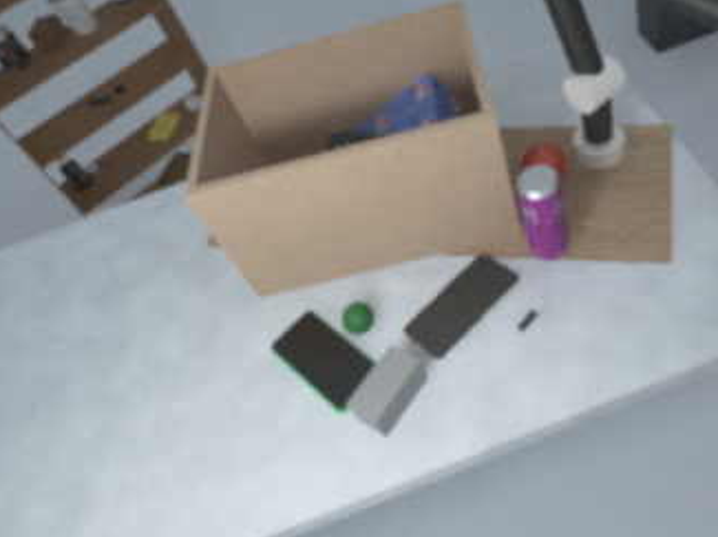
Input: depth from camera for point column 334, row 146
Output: 967 mm
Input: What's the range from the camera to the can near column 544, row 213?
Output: 810 mm
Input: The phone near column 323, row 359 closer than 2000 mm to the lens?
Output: Yes
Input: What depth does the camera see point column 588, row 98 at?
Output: 853 mm
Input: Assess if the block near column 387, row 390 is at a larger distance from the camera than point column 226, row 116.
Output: No
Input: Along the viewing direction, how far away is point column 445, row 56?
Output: 985 mm
